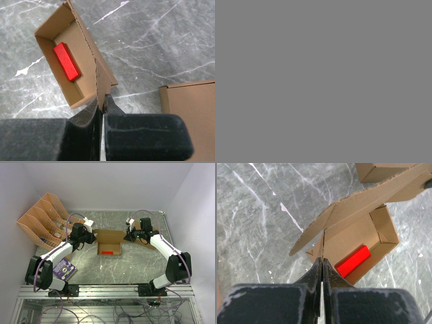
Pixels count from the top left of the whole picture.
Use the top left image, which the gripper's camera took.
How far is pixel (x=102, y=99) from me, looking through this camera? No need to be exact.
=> 5 inches
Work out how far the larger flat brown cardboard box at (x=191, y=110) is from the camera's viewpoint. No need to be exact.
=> 8 inches
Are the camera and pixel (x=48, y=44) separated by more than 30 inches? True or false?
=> false
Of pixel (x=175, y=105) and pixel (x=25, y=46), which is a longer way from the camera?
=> pixel (x=25, y=46)
